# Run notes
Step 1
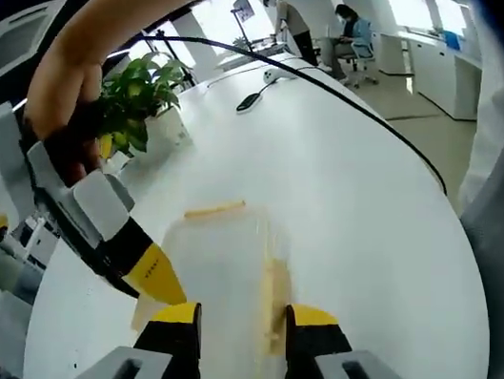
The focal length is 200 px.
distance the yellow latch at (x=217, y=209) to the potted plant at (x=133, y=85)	376 mm
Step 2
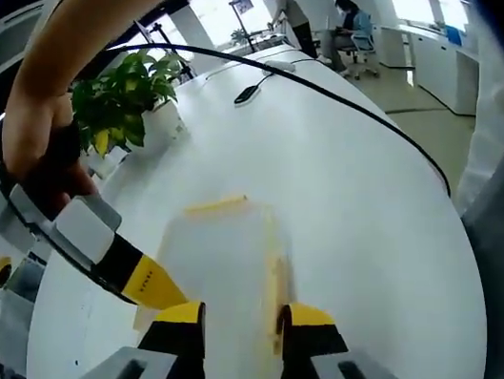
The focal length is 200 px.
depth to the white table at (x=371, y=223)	183 mm
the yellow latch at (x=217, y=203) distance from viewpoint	288 mm
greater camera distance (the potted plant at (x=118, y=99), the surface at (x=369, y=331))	The potted plant at (x=118, y=99)
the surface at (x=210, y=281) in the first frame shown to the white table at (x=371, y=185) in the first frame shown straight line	227 mm
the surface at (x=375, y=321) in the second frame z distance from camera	120 mm
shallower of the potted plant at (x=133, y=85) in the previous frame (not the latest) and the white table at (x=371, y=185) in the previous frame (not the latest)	The white table
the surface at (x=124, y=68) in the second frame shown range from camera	350 mm
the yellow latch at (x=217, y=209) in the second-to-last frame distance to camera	289 mm
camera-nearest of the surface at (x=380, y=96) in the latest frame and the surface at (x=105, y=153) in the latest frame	The surface at (x=105, y=153) in the latest frame
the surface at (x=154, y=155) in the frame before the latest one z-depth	526 mm
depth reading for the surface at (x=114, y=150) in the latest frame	710 mm
